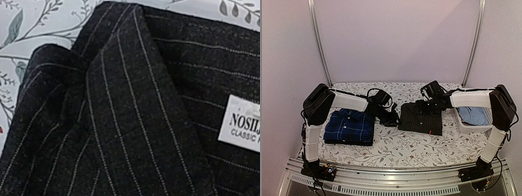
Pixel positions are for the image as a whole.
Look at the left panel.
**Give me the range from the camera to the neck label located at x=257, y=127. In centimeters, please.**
around 13.9 centimeters

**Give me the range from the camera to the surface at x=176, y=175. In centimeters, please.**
around 13.7 centimeters

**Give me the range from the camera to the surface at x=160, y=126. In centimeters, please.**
around 14.3 centimeters

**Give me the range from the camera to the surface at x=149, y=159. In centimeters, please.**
around 14.2 centimeters

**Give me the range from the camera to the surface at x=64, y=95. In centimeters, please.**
around 16.2 centimeters

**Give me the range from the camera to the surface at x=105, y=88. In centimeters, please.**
around 15.9 centimeters

